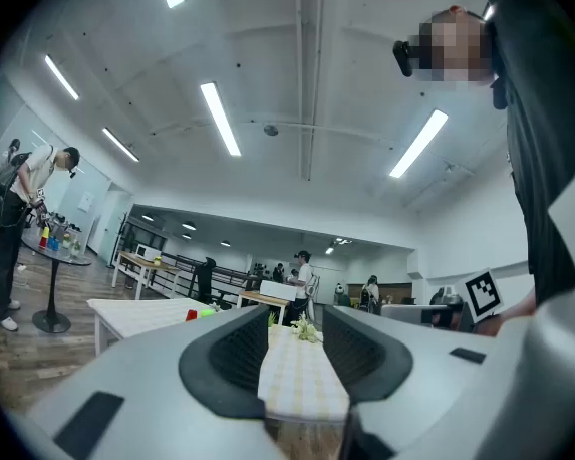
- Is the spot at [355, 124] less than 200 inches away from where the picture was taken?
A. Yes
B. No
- A. Yes
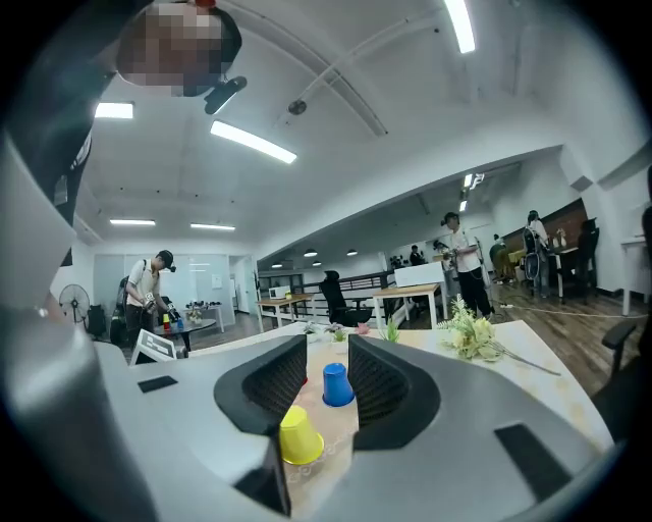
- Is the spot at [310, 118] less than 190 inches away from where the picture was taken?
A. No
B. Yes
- B. Yes
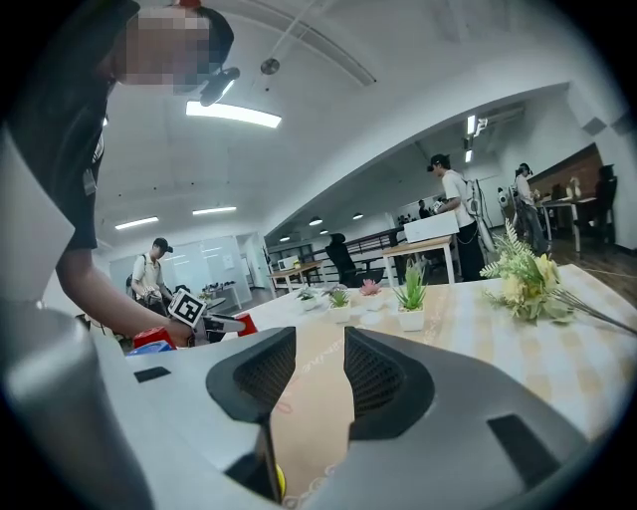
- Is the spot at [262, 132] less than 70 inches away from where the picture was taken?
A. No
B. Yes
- A. No
